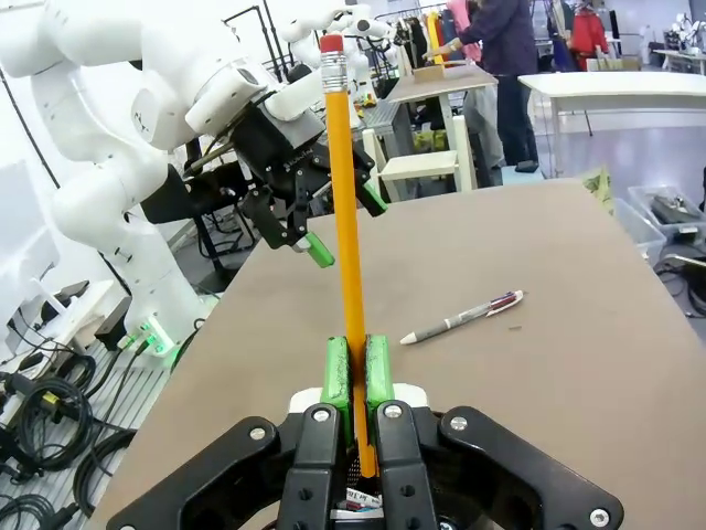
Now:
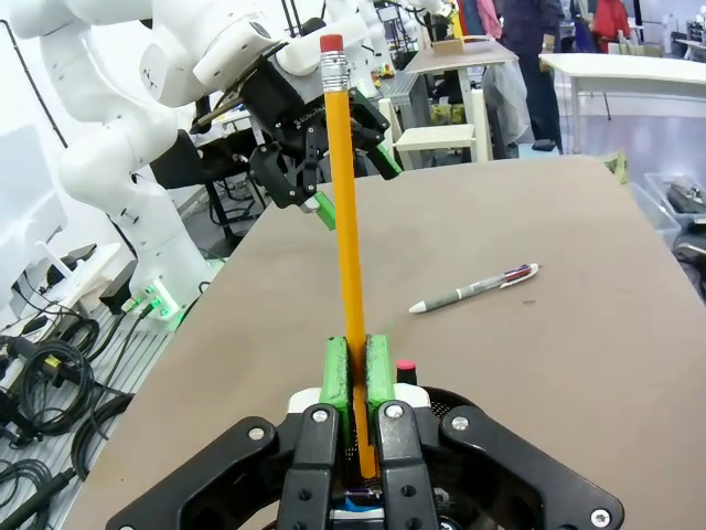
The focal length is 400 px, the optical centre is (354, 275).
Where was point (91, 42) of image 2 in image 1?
[80, 81]
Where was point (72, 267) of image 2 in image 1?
[66, 304]
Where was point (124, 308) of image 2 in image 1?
[119, 345]
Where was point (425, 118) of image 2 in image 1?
[408, 145]
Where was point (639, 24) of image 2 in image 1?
[616, 38]
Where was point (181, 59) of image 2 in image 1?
[172, 104]
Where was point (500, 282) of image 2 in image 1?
[486, 310]
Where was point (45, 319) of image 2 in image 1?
[41, 356]
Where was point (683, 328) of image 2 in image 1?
[666, 343]
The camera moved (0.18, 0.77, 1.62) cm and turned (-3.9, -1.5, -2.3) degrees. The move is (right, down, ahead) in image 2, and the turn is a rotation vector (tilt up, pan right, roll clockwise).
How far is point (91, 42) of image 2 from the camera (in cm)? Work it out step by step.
Match in image 1: (80, 81)
Lens distortion: too large to triangulate
Depth ≈ 50.5 cm
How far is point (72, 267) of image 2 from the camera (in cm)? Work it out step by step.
Match in image 1: (66, 304)
Lens distortion: too large to triangulate
Depth ≈ 90.9 cm
